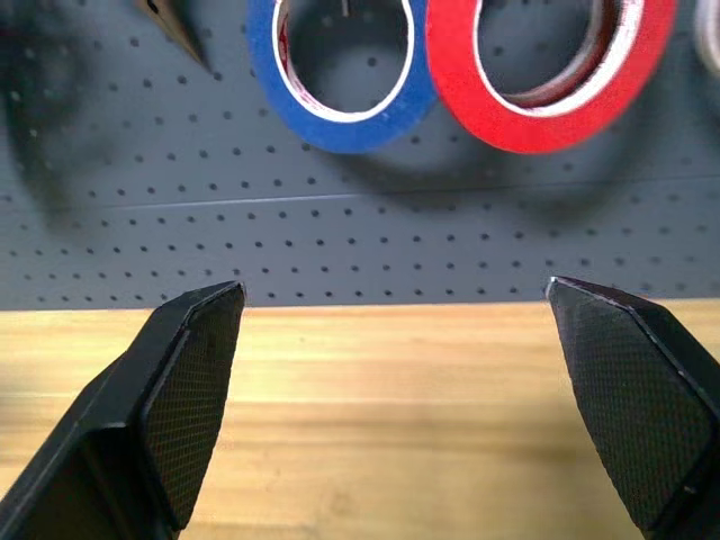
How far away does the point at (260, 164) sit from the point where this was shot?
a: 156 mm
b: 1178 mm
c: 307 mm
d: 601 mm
c
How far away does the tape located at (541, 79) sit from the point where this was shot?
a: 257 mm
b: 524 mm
a
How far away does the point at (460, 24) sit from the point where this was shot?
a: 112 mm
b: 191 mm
b
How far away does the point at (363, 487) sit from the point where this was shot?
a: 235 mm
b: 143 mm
a
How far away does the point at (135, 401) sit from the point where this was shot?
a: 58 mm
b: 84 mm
a
